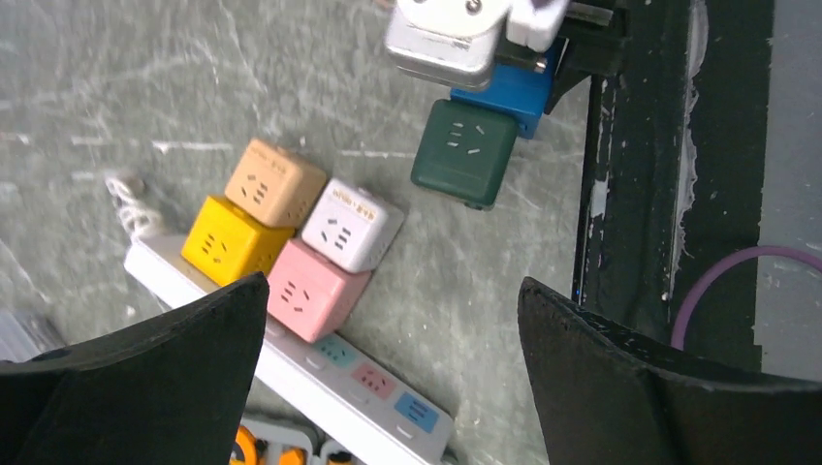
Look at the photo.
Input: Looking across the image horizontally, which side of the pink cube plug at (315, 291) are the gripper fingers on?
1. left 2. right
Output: 2. right
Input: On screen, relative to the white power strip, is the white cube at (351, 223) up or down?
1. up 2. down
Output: 1. up
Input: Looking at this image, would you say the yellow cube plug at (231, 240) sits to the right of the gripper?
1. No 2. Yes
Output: 1. No
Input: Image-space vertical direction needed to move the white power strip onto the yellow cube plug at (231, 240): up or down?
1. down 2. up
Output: 2. up
